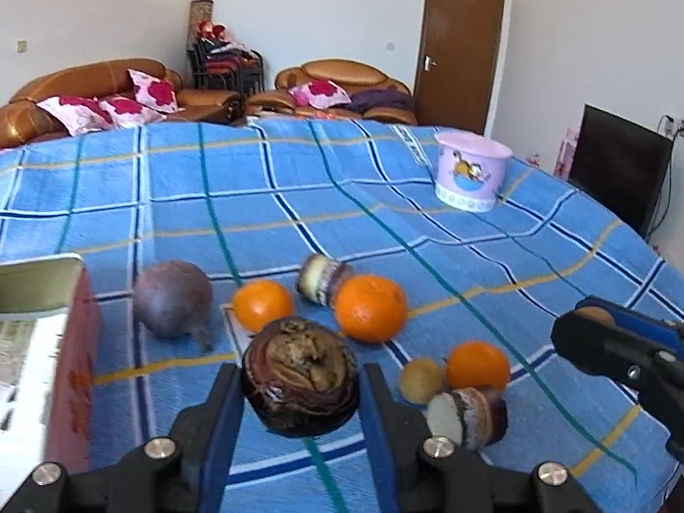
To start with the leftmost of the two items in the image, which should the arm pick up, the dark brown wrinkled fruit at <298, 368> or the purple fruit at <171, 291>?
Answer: The purple fruit.
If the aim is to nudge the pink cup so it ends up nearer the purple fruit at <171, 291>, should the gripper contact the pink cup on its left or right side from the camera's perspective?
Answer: Right.
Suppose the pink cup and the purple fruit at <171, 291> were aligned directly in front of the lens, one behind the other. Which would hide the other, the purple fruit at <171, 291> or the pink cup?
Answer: The purple fruit.
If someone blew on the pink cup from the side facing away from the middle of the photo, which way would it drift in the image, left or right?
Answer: Left.
